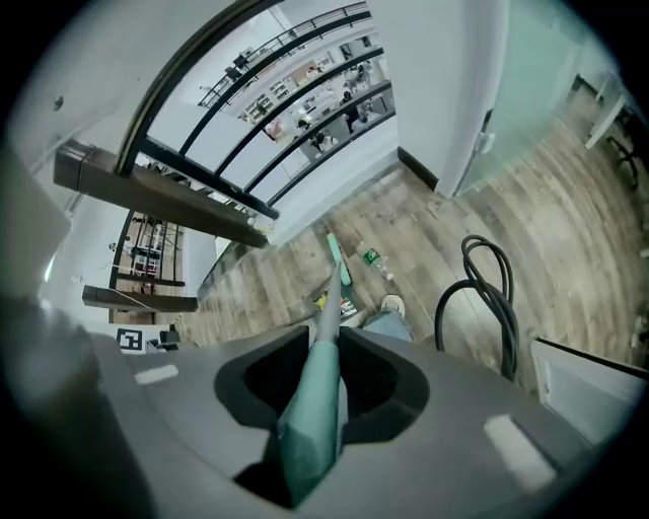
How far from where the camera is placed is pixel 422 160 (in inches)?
25.21

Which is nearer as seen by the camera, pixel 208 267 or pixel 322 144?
pixel 322 144

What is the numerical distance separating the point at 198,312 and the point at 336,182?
213.2 cm

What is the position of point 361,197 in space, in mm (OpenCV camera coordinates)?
(224, -345, 893)

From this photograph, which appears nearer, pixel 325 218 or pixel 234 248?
pixel 325 218

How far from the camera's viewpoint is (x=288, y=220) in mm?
979

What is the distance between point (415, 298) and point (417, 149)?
73.9 centimetres

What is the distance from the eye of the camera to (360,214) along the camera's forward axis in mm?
874

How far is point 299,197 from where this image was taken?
979 millimetres

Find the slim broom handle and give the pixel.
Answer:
(310, 427)

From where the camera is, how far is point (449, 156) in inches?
17.81

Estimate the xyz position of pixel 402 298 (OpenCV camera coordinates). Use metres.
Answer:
(0.378, 0.220, 0.692)

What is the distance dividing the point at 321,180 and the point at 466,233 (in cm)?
87.5

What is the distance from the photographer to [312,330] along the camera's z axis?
2.804ft

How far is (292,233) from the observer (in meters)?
1.031

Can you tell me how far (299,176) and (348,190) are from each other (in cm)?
30.5

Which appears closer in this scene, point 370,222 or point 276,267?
point 370,222

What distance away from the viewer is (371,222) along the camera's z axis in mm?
835
